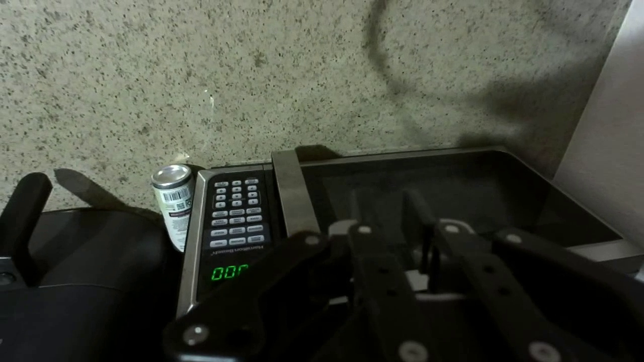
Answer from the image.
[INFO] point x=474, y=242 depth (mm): 123
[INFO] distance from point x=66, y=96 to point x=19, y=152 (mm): 102
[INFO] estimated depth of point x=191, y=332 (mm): 83
